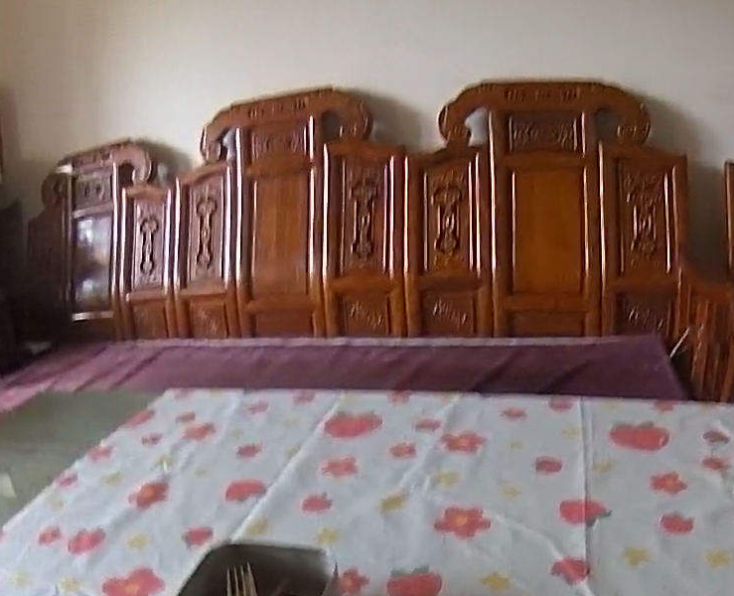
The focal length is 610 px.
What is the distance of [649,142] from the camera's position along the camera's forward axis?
139.9 cm

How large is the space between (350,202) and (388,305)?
0.295 meters

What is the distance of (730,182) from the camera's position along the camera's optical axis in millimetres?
1305

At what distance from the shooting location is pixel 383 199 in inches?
62.44

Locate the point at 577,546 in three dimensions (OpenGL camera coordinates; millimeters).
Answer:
(197, -229, -514)

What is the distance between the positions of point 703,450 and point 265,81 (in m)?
1.501

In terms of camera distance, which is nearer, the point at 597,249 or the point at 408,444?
the point at 408,444

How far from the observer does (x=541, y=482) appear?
2.079ft

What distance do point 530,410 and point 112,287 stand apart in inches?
59.86

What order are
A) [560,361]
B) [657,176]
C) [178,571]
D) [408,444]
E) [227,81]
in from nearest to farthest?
[178,571] → [408,444] → [560,361] → [657,176] → [227,81]

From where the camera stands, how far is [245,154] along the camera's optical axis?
1.712 meters

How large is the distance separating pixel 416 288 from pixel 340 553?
1052mm

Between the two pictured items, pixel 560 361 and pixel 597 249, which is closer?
pixel 560 361

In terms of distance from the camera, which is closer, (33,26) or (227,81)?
(227,81)

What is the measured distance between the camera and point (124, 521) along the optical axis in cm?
64.2

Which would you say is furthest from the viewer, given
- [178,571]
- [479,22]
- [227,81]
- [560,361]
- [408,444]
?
[227,81]

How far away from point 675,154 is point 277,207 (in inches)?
41.20

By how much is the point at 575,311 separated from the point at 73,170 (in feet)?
5.485

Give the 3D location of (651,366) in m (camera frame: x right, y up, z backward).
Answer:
(0.595, -0.125, -1.187)

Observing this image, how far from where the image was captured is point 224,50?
1.713 meters

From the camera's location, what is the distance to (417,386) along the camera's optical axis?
3.992 ft

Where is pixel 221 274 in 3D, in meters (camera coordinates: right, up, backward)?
(-0.417, 0.078, -1.745)

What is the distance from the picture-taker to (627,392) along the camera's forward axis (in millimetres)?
1078
